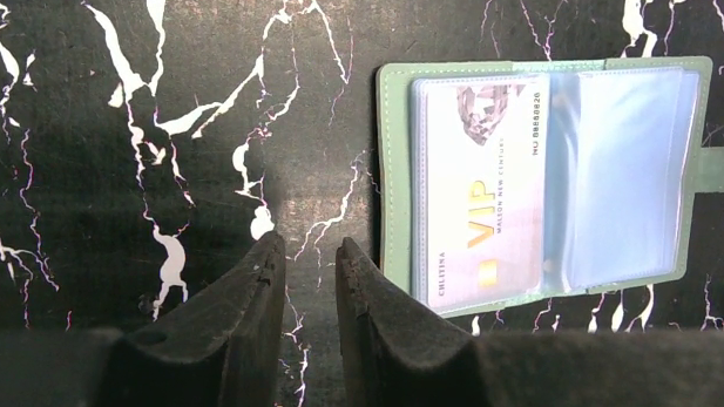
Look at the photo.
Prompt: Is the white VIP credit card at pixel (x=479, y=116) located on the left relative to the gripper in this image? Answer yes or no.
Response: no

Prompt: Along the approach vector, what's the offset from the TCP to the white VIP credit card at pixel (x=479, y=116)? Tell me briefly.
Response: 2.4 inches.

